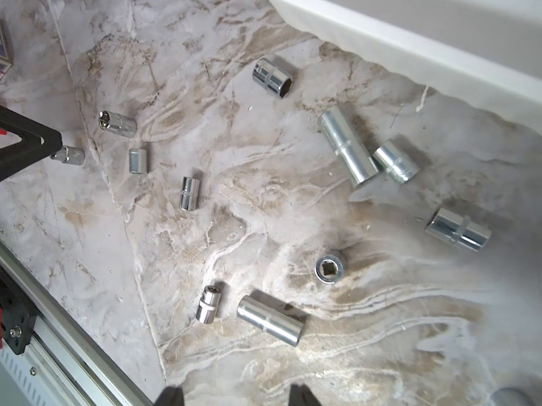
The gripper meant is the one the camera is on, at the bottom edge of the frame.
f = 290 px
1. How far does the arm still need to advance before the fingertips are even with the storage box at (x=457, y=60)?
That'd be 6 centimetres.
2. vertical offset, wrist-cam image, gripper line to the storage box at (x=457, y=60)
That's 9 centimetres up, gripper frame.
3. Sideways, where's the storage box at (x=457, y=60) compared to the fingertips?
About 8 centimetres right, I think.
